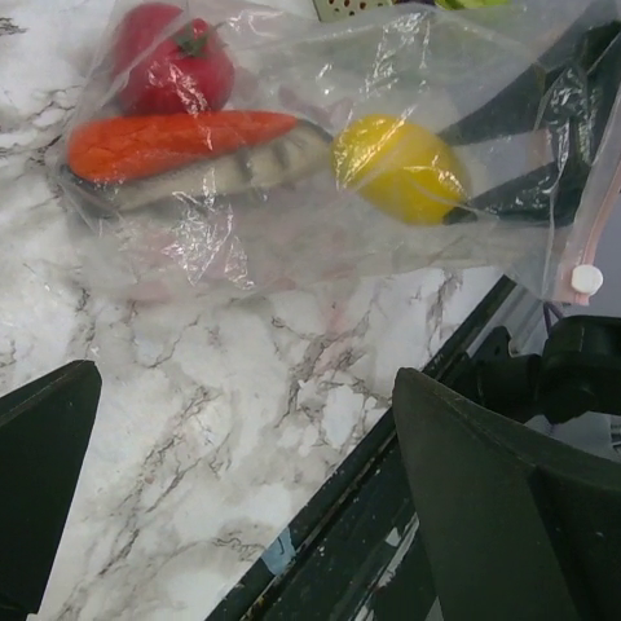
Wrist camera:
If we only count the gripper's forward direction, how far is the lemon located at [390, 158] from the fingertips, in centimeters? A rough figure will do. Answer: 20 cm along the approach axis.
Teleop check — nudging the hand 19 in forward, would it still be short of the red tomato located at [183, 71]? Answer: No.
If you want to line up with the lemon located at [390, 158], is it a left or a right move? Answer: Confirmed: right.
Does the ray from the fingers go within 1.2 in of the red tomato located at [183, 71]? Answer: No.
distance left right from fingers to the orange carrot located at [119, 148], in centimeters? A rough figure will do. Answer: 8 cm left to line up with the orange carrot located at [119, 148].
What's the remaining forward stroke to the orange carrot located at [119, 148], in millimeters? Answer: 193 mm.
